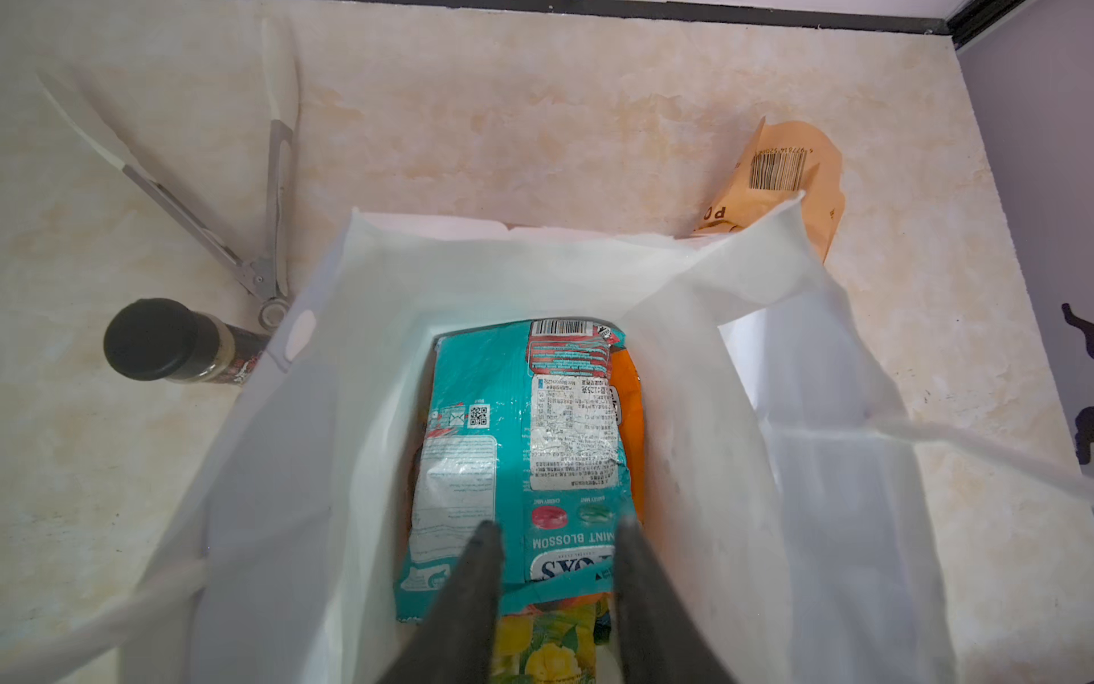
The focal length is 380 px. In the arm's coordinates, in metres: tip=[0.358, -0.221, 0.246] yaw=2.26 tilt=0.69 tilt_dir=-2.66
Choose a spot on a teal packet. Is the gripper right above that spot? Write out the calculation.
Teal packet: at (522, 464)
Where the gripper would land: (514, 475)
Gap right in the picture ≈ 0.004 m
Gap up in the picture ≈ 0.005 m
Picture right, in the arm's axes = (cos(yaw), sin(yaw)) = (cos(2.26), sin(2.26)) = (-0.636, 0.772)
Picture up, in the arm's axes = (-sin(yaw), cos(yaw)) = (-0.772, -0.636)
Move = gap right × picture right + gap up × picture up = 0.004 × (-0.636, 0.772) + 0.005 × (-0.772, -0.636) = (-0.006, 0.000) m
Target = tip + move = (0.358, -0.221) + (-0.006, 0.000) = (0.352, -0.221) m
Distance to move = √((-0.006)² + 0.000²) = 0.006 m
Lined up (within 0.02 m)? 0.006 < 0.02, so yes
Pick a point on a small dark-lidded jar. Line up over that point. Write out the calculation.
Small dark-lidded jar: at (161, 340)
Where the gripper would land: (514, 475)
Gap right in the picture ≈ -0.184 m
Gap up in the picture ≈ 0.064 m
Picture right, in the arm's axes = (cos(yaw), sin(yaw)) = (cos(2.26), sin(2.26)) = (-0.636, 0.772)
Picture up, in the arm's axes = (-sin(yaw), cos(yaw)) = (-0.772, -0.636)
Move = gap right × picture right + gap up × picture up = -0.184 × (-0.636, 0.772) + 0.064 × (-0.772, -0.636) = (0.068, -0.183) m
Target = tip + move = (0.358, -0.221) + (0.068, -0.183) = (0.426, -0.404) m
Distance to move = √(0.068² + (-0.183)²) = 0.195 m
Already lined up (within 0.02 m)? 0.195 ≥ 0.02, so no
